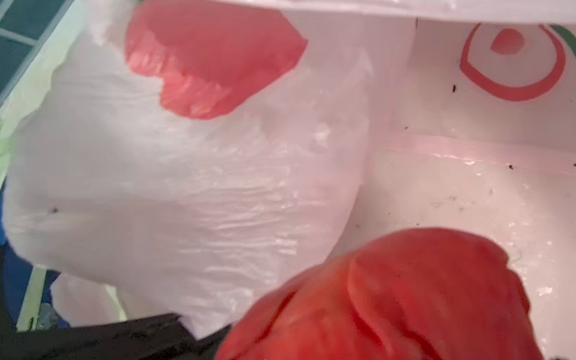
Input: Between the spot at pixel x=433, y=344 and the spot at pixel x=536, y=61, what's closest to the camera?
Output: the spot at pixel x=433, y=344
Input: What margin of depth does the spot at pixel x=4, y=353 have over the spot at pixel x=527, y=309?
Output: 0.054 m
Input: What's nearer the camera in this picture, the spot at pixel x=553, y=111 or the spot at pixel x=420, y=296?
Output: the spot at pixel x=420, y=296
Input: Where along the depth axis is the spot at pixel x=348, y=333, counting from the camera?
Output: 0.076 m
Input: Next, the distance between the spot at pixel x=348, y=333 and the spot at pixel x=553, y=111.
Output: 0.173 m
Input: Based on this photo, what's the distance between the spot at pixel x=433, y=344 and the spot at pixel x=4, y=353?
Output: 0.109 m
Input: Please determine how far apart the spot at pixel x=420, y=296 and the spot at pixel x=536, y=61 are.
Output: 0.174 m
